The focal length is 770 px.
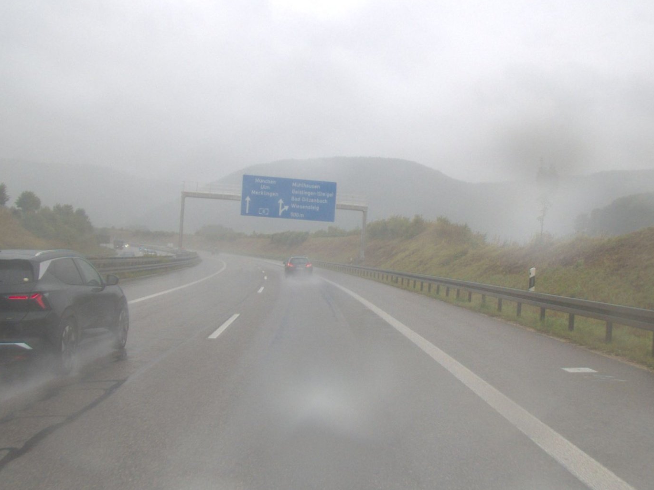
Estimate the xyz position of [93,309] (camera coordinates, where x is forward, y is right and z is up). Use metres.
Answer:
(10.68, -3.19, -0.85)

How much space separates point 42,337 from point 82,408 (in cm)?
107

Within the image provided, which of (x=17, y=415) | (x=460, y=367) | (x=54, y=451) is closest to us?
(x=54, y=451)

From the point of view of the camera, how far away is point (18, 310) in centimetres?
787

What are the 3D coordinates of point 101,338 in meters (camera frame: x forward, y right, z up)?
(10.68, -3.10, -1.22)

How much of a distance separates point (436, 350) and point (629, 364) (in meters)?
2.93

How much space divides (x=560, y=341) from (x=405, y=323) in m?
4.69

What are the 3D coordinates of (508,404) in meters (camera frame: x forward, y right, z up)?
(7.93, 1.89, -1.59)

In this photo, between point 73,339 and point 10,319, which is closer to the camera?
point 10,319

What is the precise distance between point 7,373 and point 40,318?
644mm

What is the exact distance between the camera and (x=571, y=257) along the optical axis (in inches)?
1178

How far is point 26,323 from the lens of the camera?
316 inches

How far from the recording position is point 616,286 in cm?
2296

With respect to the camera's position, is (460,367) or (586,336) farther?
(586,336)

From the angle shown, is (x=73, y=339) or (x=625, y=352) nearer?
(x=73, y=339)

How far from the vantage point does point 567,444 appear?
623cm

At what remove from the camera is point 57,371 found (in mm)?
8524

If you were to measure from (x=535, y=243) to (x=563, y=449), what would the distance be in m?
34.2

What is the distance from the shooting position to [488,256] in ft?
148

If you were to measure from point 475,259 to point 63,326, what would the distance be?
1579 inches

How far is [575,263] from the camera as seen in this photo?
2882 centimetres

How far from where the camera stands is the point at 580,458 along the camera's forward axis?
577cm

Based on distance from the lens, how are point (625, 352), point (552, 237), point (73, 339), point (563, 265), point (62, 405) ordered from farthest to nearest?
point (552, 237) > point (563, 265) > point (625, 352) > point (73, 339) > point (62, 405)
